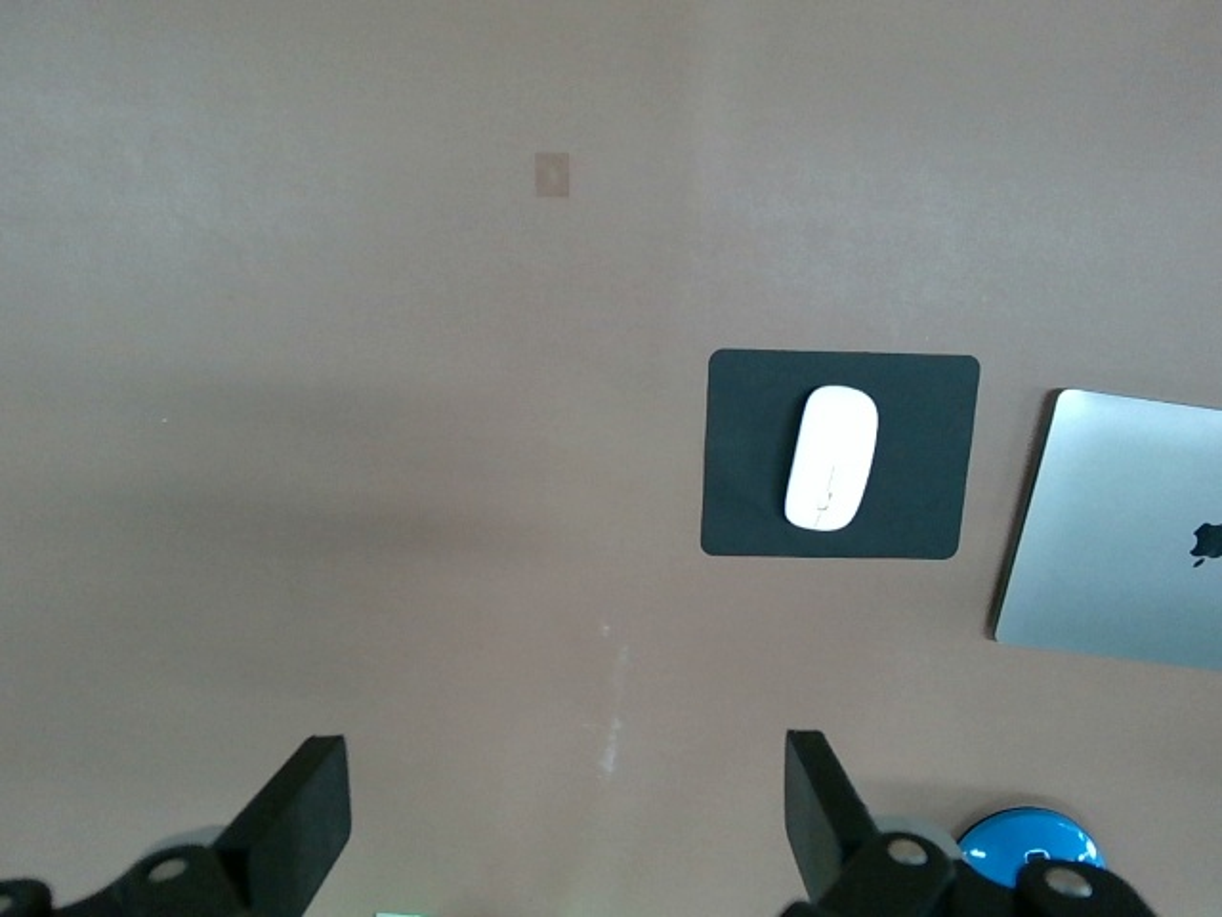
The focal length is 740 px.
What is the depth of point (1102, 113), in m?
0.525
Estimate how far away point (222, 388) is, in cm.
55.7
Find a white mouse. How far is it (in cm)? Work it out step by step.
Location: (837, 434)
Endpoints: (819, 529), (847, 386)
Apparent size = √((847 − 819)² + (529 − 386)²) = 146 px
Real size ≈ 11.1 cm
Distance = focal length × real size / apparent size = 740 × 11.1 / 146 = 56.3 cm
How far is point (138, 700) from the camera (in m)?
0.613
